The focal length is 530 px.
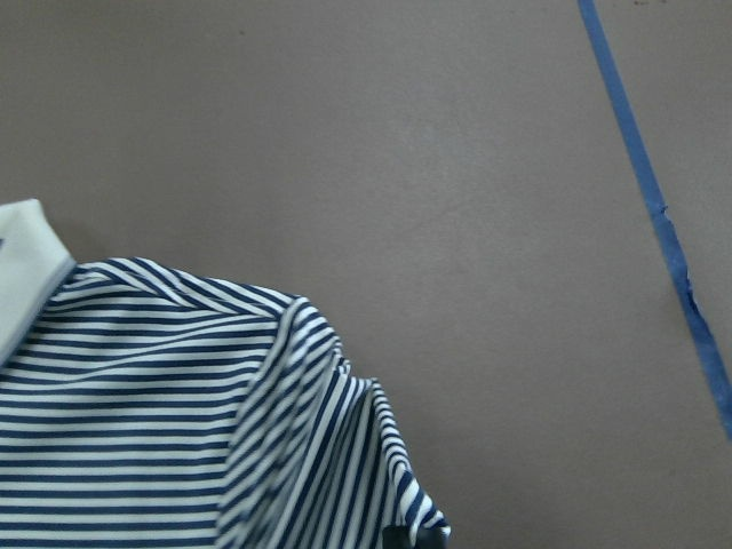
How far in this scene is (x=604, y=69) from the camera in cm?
31.4

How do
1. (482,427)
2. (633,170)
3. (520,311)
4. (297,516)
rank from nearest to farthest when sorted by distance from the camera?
(297,516)
(482,427)
(520,311)
(633,170)

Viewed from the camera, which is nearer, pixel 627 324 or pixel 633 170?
pixel 627 324

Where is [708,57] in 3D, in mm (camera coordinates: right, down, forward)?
(206, -130, 318)

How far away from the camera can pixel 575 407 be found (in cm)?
23.6

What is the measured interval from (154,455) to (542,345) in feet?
0.585

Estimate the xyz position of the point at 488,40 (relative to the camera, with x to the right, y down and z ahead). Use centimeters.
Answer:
(7.4, -14.2, 32.4)

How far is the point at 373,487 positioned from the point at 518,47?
0.870 feet

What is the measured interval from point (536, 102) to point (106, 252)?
24.9 centimetres

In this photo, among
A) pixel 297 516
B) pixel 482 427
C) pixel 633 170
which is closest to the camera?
pixel 297 516

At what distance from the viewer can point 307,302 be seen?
24.5 cm

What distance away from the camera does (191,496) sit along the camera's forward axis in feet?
0.703

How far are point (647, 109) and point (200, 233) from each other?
0.849 feet

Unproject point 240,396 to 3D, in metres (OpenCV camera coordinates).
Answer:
(-0.055, 0.054, 0.229)

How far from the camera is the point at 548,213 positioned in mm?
276

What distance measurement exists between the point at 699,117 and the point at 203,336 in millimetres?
294

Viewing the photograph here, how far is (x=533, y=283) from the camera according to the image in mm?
260

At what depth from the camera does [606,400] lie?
0.778 ft

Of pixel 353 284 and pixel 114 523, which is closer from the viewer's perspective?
pixel 114 523

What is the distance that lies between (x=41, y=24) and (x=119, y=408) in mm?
258

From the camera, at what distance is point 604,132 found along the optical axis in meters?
0.296

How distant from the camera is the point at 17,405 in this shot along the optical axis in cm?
22.7

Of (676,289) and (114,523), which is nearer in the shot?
(114,523)
